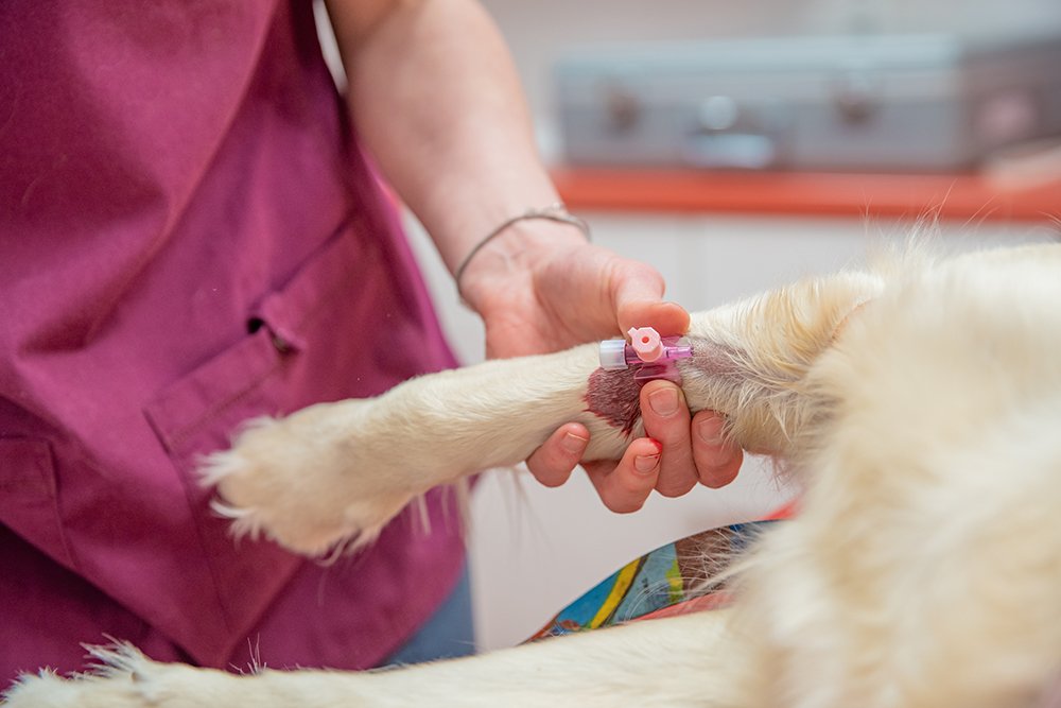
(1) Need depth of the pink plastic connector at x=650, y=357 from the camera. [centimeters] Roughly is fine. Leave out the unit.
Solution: 74
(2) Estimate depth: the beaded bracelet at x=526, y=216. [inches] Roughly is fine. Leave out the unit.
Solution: 35
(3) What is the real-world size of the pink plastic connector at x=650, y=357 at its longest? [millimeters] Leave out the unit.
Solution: 39
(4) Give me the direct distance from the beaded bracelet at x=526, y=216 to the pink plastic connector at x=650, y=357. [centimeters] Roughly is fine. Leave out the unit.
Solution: 17
